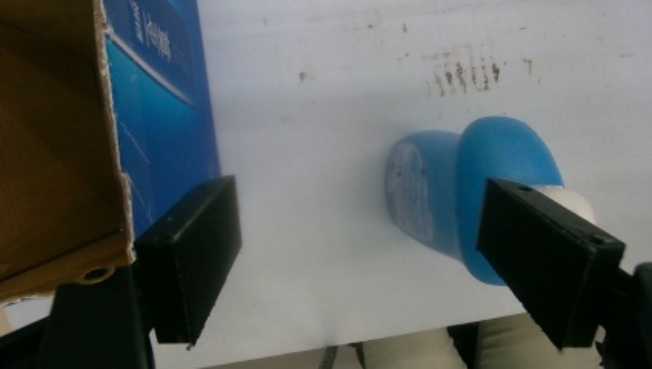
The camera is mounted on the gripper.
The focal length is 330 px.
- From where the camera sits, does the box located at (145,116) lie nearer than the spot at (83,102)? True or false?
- true
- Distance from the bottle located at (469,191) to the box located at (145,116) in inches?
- 6.5 inches
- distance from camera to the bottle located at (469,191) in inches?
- 6.1 inches
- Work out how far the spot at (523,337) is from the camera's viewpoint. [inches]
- 18.7 inches
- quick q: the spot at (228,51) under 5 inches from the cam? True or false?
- false
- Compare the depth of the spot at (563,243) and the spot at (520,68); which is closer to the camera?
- the spot at (563,243)
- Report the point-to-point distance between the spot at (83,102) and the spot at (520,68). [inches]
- 15.1 inches
